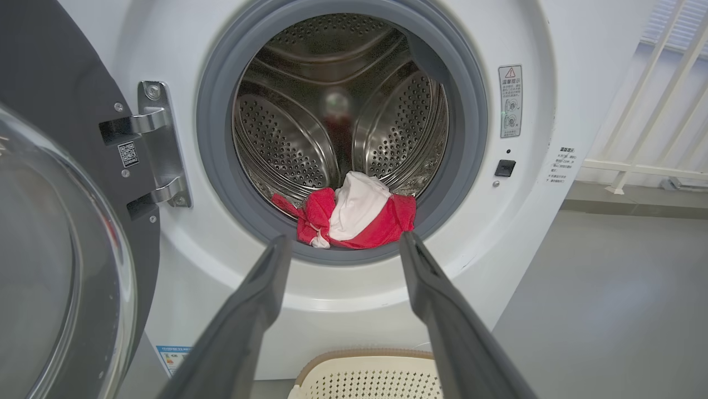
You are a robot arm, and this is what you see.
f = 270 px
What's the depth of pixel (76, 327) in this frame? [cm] Close to 18.7 centimetres.
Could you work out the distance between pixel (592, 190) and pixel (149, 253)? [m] Around 1.695 metres.
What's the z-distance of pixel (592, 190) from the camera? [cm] Roughly 128.1 centimetres.
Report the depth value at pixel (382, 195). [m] Close to 0.428 metres.
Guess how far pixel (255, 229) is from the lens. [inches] Estimated at 13.6 inches.
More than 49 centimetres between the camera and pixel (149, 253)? no
